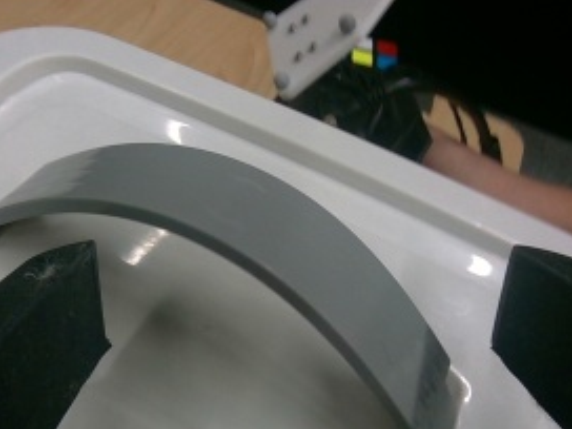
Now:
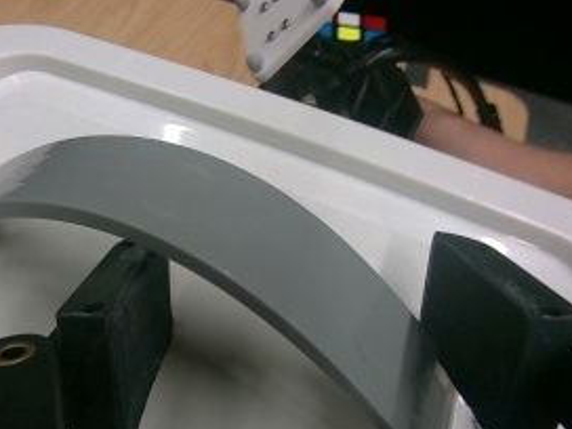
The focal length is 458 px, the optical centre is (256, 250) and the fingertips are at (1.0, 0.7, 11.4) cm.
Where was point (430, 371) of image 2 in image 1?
[439, 376]
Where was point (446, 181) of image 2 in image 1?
[457, 207]
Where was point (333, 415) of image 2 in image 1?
[348, 411]
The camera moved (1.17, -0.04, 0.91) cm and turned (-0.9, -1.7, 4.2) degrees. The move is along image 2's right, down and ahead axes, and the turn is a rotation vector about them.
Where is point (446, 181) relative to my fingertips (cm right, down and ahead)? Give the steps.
In image 1: (457, 207)
Lens distortion: small
With the camera's turn undone = (457, 207) rotated by (0.9, 1.7, -4.2) degrees = (470, 184)
Disparity in x = 470 - 446 = 24 px
Pixels from centre = 470 - 256 = 214 px
Depth = (focal length * move right - pixels from centre * move ahead) / disparity = (458 * 1.17 - 214 * 0.91) / 24 = (535.86 - 194.74) / 24 = 341.12 / 24 = 14.2 cm
Right of the camera = (x - centre x) * depth / focal length = (446 - 256) * 14.2 / 458 = 5.9 cm
Down from the camera = (y - centre y) * depth / focal length = (181 - 250) * 14.2 / 458 = -2.1 cm
From the fingertips = (right, down, depth) - fingertips = (5.9, -2.1, 14.2) - (1.0, 0.7, 11.4) = (4.9, -2.8, 2.8) cm
Would closing now pinch that exact spot? no
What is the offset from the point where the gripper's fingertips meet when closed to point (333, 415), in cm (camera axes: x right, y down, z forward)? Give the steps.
In image 1: (348, 411)
Lens distortion: small
With the camera's turn undone = (348, 411) rotated by (0.9, 1.7, -4.2) degrees = (373, 396)
Disparity in x = 373 - 333 = 40 px
Pixels from centre = 373 - 256 = 117 px
Depth = (focal length * move right - pixels from centre * move ahead) / disparity = (458 * 1.17 - 117 * 0.91) / 40 = (535.86 - 106.47) / 40 = 429.39 / 40 = 10.7 cm
Right of the camera = (x - centre x) * depth / focal length = (333 - 256) * 10.7 / 458 = 1.8 cm
Down from the camera = (y - centre y) * depth / focal length = (415 - 250) * 10.7 / 458 = 3.9 cm
From the fingertips = (right, down, depth) - fingertips = (1.8, 3.9, 10.7) - (1.0, 0.7, 11.4) = (0.8, 3.2, -0.7) cm
Would closing now pinch that exact spot? no
